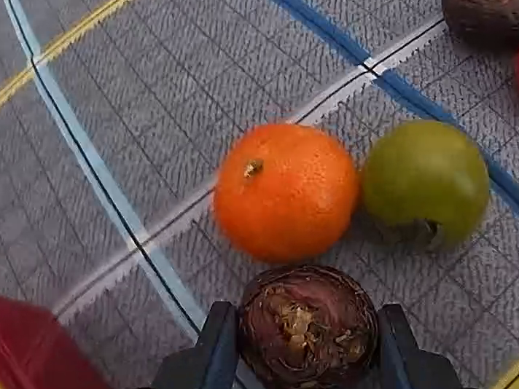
In this photo, which way should my eyes move to go from the green fruit located at [424, 183] to the dark brown wrinkled fruit located at [307, 344], left or right?
=> left
If the robot grabbed the dark brown wrinkled fruit located at [307, 344] when it meant to grab the green fruit located at [424, 183], did it err to the right or left?
=> left
If the items were listed from top to bottom as they appear in the image, would the green fruit located at [424, 183] come after the dark brown wrinkled fruit located at [307, 344]?
=> no
